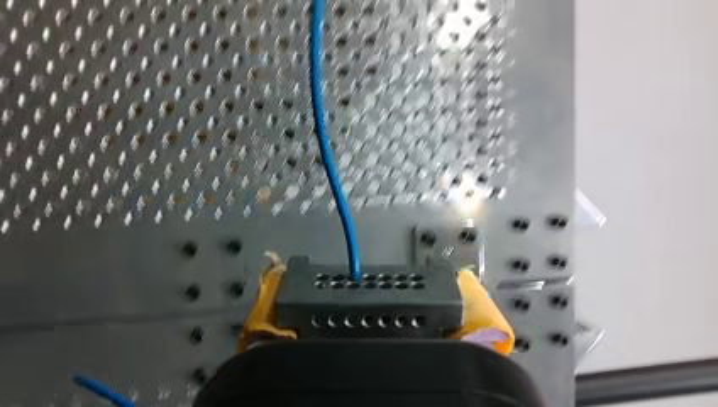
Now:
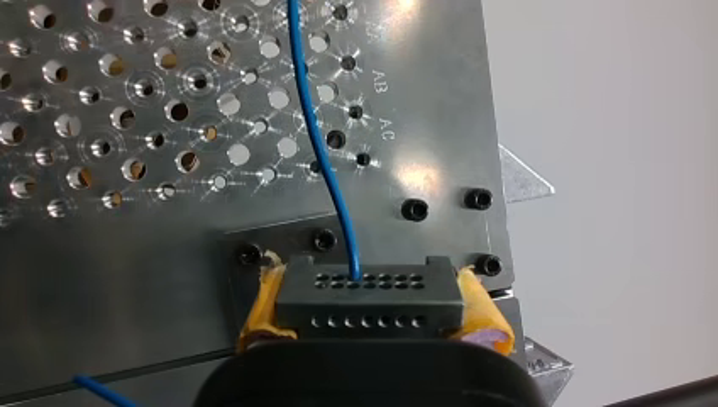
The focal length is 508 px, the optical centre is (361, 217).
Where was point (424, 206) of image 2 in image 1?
[527, 223]
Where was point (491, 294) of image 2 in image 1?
[559, 280]
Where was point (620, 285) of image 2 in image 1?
[639, 286]
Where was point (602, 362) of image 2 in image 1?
[621, 334]
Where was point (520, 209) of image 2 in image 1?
[581, 231]
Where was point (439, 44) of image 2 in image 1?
[546, 132]
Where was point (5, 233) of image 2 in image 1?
[307, 215]
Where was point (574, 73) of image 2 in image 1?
[624, 152]
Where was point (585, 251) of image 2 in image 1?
[618, 262]
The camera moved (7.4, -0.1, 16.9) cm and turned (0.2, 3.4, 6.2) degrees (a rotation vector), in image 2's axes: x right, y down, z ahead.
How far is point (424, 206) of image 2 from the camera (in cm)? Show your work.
Match in image 1: (527, 223)
Lens distortion: small
With the camera's turn undone = (527, 223) rotated by (-0.2, -3.4, -6.2) degrees = (494, 209)
Shift in x = 494 - 424 = 70 px
Pixels from centre = 494 - 361 = 133 px
Depth = (focal length * move right - pixels from centre * move ahead) / shift = (508 * 7.4 - 133 * 16.9) / 70 = (3759.2 - 2247.7) / 70 = 1511.5 / 70 = 21.6 cm
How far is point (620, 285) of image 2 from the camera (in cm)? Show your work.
Match in image 1: (639, 286)
Lens distortion: small
With the camera's turn undone = (639, 286) rotated by (-0.2, -3.4, -6.2) degrees = (607, 258)
Shift in y = 258 - 285 = -27 px
Pixels from centre = 258 - 217 = 41 px
Depth = (focal length * move down - pixels from centre * move ahead) / shift = (508 * (-0.1) - 41 * 16.9) / (-27) = (-50.8 - 692.9) / (-27) = -743.7 / (-27) = 27.5 cm
